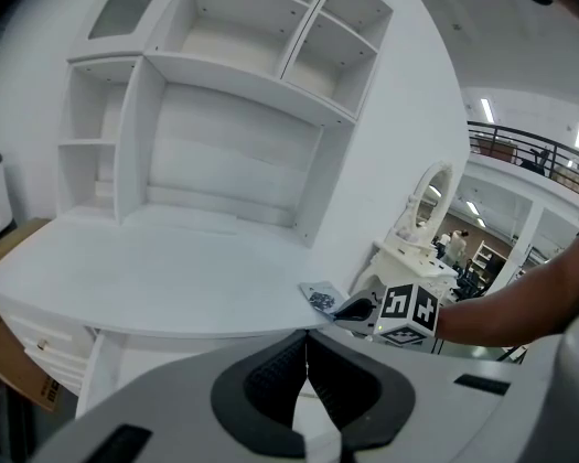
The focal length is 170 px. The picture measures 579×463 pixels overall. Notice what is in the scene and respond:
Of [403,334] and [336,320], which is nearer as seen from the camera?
[403,334]

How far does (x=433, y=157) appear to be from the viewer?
103.8 cm

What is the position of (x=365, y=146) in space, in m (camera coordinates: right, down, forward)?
(0.415, -0.490, 0.837)

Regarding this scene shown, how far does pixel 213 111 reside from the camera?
573mm

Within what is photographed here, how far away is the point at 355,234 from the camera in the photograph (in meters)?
1.085

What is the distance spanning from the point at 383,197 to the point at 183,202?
3.791 ft

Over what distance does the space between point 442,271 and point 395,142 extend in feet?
3.479

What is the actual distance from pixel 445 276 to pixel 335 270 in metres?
0.964

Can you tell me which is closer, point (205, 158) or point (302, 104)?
point (302, 104)

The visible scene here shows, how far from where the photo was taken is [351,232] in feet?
3.483

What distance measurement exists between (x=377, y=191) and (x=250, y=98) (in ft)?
2.882

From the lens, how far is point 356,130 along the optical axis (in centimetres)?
52.8

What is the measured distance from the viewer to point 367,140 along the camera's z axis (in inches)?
32.49

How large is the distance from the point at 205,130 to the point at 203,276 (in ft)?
1.892

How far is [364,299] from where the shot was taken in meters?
0.292

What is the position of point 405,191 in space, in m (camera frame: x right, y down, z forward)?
(0.860, -0.322, 1.079)

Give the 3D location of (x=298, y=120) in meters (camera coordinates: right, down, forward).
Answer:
(0.032, -0.494, 0.679)

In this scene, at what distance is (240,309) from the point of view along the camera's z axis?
11.92 inches

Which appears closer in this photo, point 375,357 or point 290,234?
point 375,357

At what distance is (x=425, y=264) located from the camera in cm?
102.8

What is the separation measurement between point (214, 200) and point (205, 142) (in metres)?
0.240

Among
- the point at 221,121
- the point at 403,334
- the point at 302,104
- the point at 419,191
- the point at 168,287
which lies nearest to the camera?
the point at 403,334

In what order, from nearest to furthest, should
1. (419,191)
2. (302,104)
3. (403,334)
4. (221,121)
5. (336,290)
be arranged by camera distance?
(403,334) < (336,290) < (302,104) < (221,121) < (419,191)
